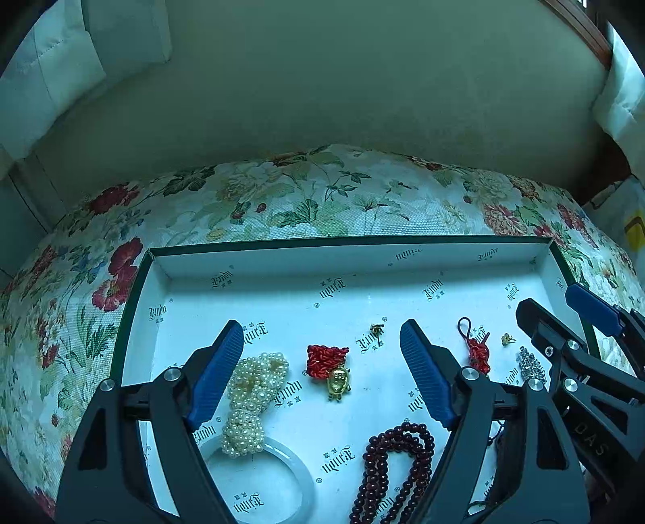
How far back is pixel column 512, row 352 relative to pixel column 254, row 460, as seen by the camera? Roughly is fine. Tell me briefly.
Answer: Close to 3 cm.
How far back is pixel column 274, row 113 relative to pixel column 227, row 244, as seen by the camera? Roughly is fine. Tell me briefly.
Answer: Close to 13 cm.
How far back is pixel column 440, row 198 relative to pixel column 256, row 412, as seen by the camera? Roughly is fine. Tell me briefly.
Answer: Close to 13 cm.
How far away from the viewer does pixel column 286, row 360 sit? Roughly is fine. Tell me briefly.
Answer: 13 cm or so.
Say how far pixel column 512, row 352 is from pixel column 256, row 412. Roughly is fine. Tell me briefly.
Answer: About 17 cm.
